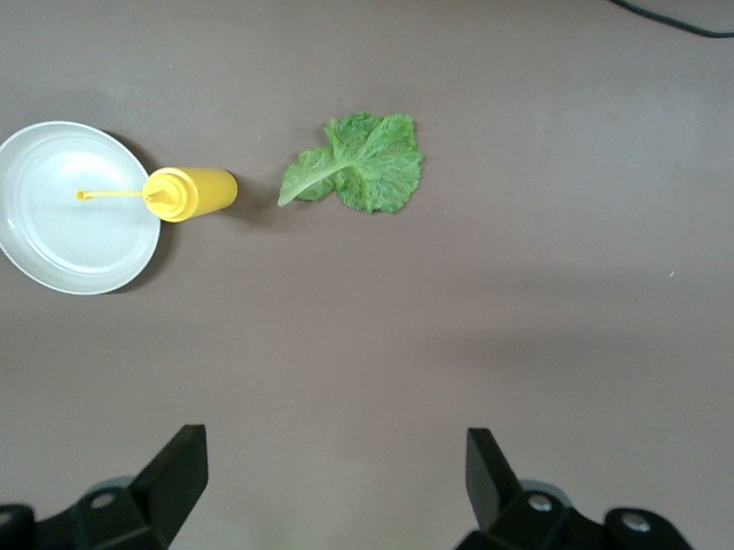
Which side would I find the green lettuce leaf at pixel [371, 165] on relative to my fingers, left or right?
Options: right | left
right
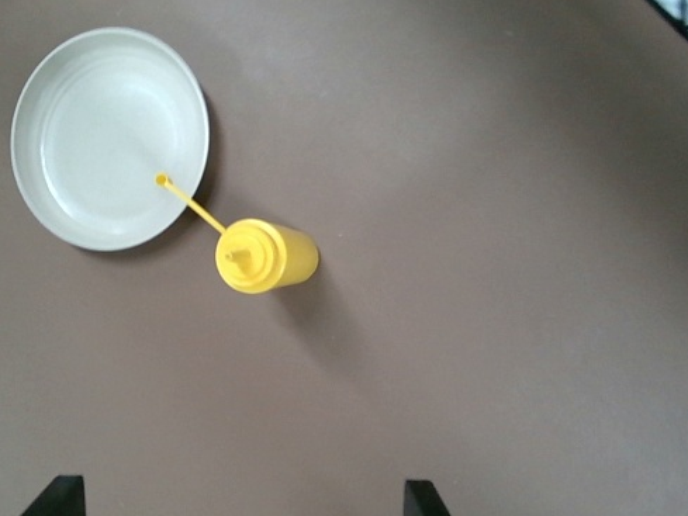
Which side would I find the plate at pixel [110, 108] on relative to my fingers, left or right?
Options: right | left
left
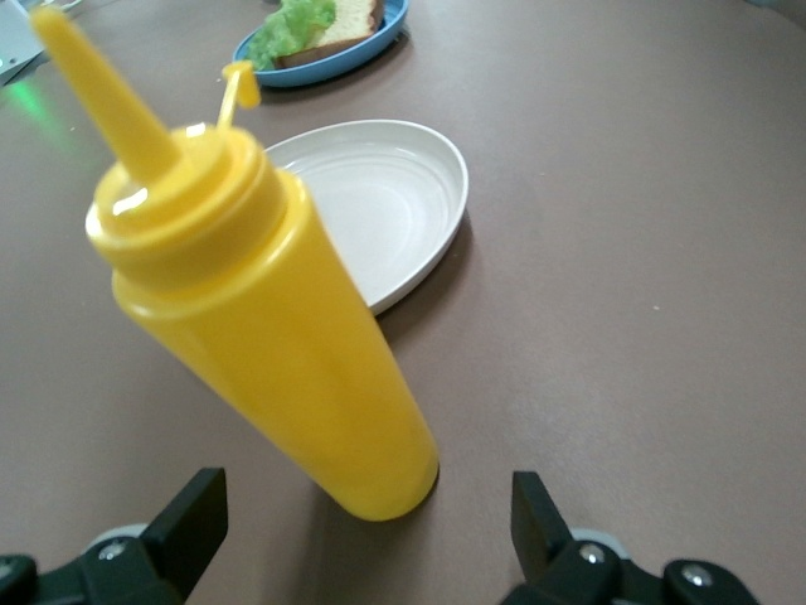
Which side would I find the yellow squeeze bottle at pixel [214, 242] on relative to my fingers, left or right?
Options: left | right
left
